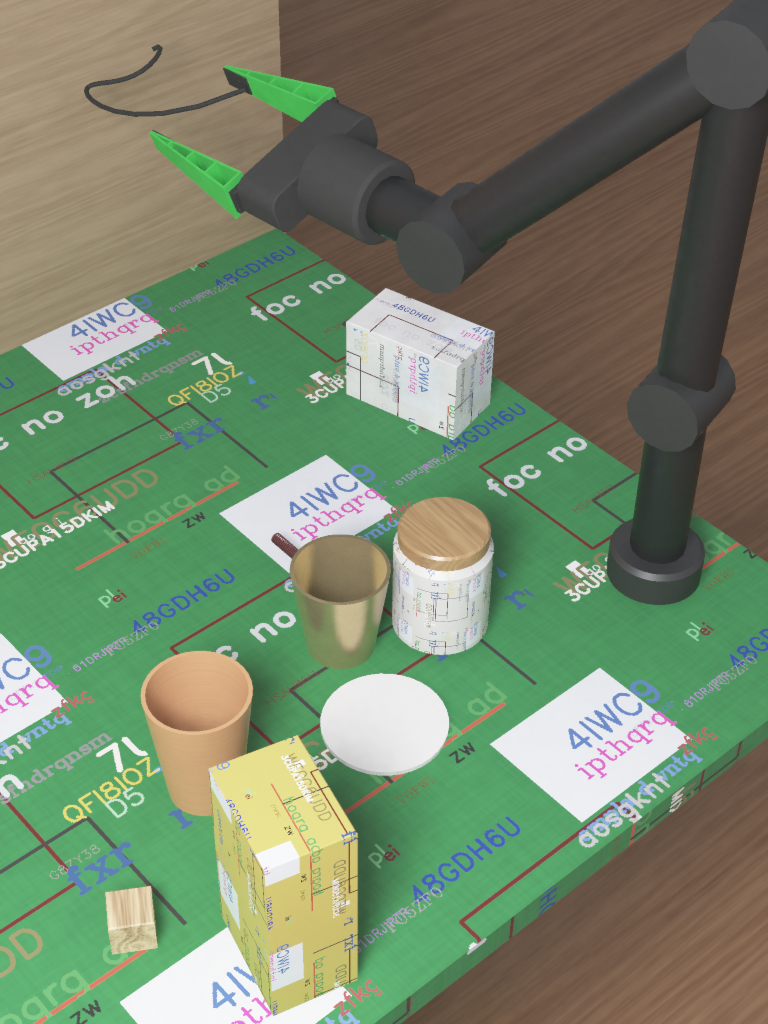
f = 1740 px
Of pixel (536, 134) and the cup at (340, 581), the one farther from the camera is pixel (536, 134).
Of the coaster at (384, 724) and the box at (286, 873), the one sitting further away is the coaster.
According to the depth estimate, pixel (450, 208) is 1.3 m from the camera.
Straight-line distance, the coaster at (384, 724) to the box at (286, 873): 0.3 m.
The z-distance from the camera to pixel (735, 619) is 1.4 m.
